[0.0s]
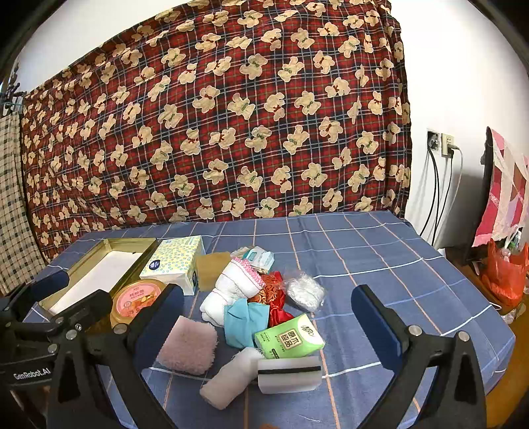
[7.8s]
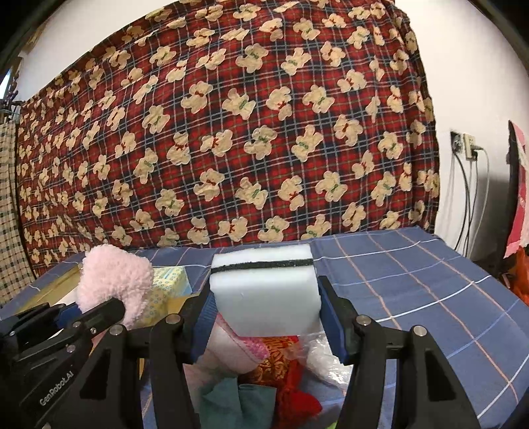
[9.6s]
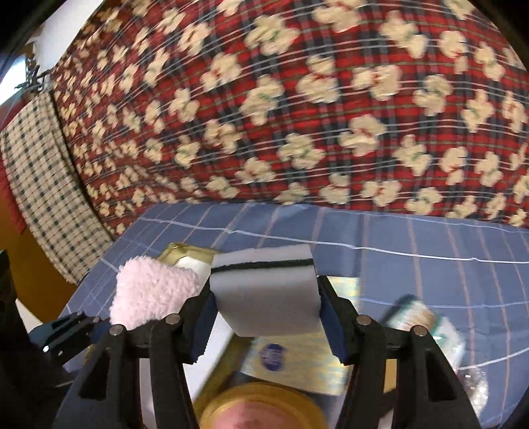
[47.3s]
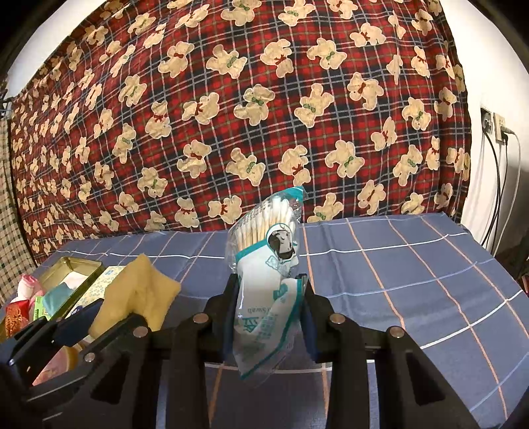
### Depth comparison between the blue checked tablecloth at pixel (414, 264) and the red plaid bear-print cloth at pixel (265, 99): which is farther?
the red plaid bear-print cloth

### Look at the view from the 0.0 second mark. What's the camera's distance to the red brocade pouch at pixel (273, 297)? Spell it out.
twenty-seven centimetres

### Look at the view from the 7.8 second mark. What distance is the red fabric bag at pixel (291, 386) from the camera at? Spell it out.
twelve centimetres

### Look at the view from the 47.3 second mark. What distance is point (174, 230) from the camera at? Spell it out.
forty-three centimetres

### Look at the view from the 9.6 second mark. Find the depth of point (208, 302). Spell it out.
nine centimetres

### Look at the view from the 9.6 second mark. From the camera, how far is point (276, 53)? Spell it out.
twenty-one centimetres

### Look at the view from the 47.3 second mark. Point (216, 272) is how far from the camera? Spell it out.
twenty-eight centimetres

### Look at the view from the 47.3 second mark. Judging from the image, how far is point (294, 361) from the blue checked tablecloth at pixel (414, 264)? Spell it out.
twenty-one centimetres

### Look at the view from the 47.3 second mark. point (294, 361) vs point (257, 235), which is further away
point (294, 361)

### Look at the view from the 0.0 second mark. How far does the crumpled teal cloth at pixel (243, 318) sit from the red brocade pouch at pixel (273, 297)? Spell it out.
five centimetres

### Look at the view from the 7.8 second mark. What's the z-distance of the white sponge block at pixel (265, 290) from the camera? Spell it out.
nine centimetres

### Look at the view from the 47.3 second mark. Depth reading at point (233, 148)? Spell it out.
thirty-four centimetres

